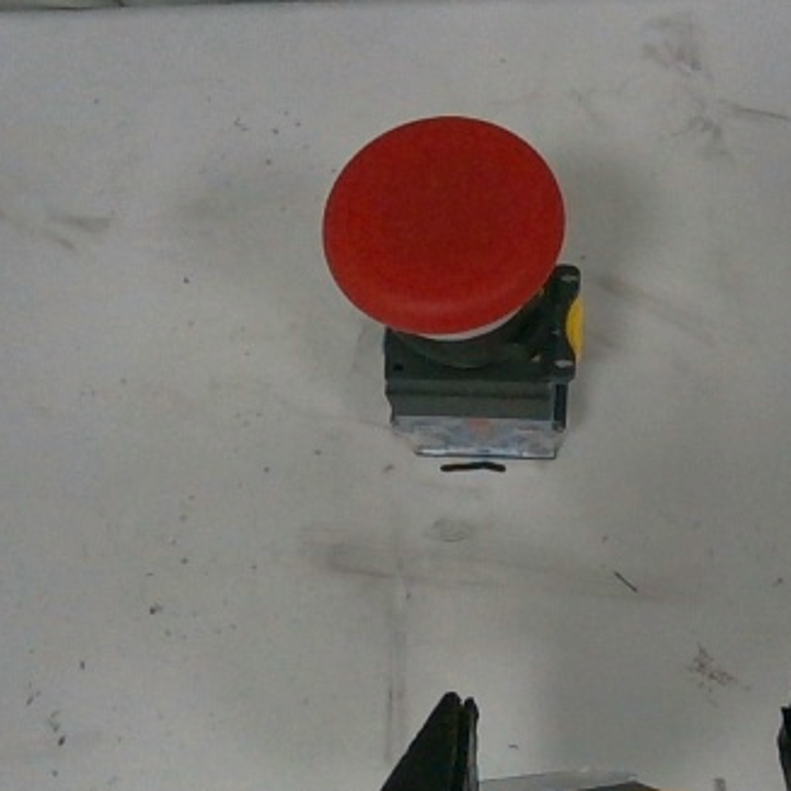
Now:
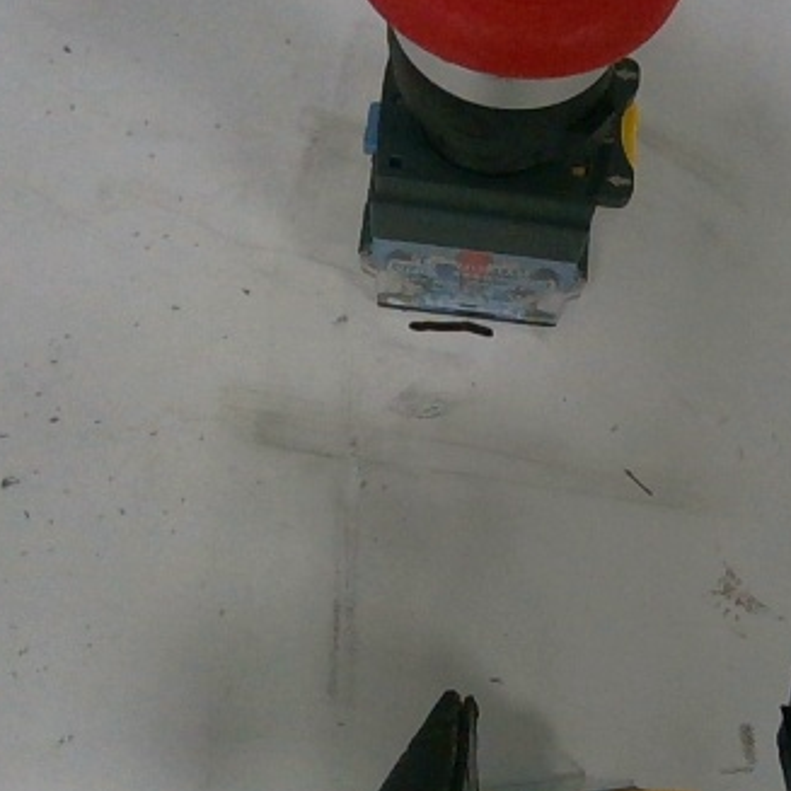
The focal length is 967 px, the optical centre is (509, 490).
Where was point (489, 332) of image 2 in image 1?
[502, 468]
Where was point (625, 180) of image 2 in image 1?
[568, 362]
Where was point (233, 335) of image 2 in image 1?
[309, 486]
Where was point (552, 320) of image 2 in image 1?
[552, 454]
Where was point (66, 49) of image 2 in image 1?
[185, 280]
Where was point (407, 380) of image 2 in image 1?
[440, 512]
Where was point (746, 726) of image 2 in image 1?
[719, 780]
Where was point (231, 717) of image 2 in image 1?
[314, 779]
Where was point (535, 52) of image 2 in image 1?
[453, 314]
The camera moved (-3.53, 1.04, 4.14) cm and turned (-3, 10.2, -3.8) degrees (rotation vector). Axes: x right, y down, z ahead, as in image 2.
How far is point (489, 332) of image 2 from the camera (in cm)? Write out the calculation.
In image 1: (502, 468)
Lens distortion: small
Corrected for the turn = (502, 468) rotated by (3, -10.2, 3.8) degrees = (331, 410)
Disparity in x = 331 - 489 = -158 px
Pixels from centre = 331 - 509 = -178 px
Depth = (focal length × move right - pixels from centre × move ahead) / disparity = (967 × (-3.53) - (-178) × 4.14) / (-158) = (-3413.51 - (-736.92)) / (-158) = -2676.59 / (-158) = 16.9 cm
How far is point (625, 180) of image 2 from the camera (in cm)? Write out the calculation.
In image 1: (568, 362)
Lens distortion: small
Corrected for the turn = (568, 362) rotated by (3, -10.2, 3.8) degrees = (405, 308)
Disparity in x = 405 - 625 = -220 px
Pixels from centre = 405 - 509 = -104 px
Depth = (focal length × move right - pixels from centre × move ahead) / disparity = (967 × (-3.53) - (-104) × 4.14) / (-220) = (-3413.51 - (-430.56)) / (-220) = -2982.95 / (-220) = 13.6 cm
